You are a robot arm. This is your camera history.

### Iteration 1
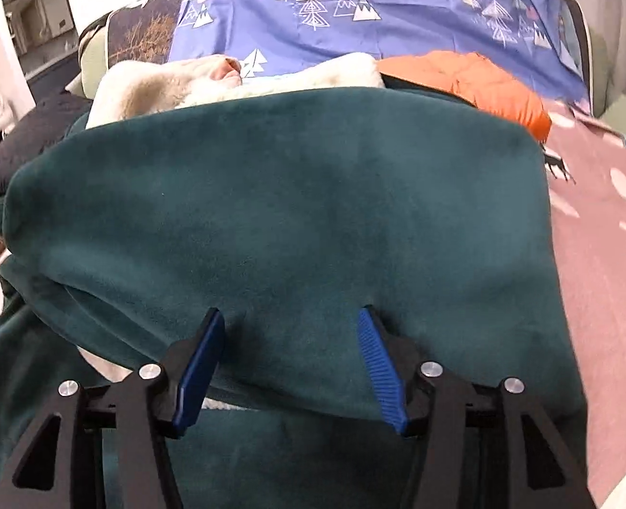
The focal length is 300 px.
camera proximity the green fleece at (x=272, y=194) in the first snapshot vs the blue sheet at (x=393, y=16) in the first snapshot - The green fleece.
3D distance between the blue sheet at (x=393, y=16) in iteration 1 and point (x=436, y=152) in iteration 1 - 839 mm.

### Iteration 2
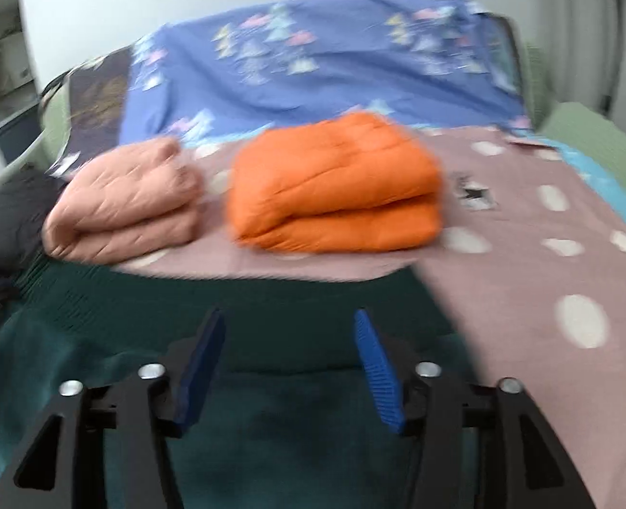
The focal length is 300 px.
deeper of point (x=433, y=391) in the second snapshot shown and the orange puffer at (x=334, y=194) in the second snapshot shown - The orange puffer at (x=334, y=194) in the second snapshot shown.
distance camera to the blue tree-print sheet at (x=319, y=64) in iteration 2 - 796 mm.
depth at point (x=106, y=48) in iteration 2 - 850 mm.
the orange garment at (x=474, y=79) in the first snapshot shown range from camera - 205 mm.
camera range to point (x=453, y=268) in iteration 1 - 118 mm.
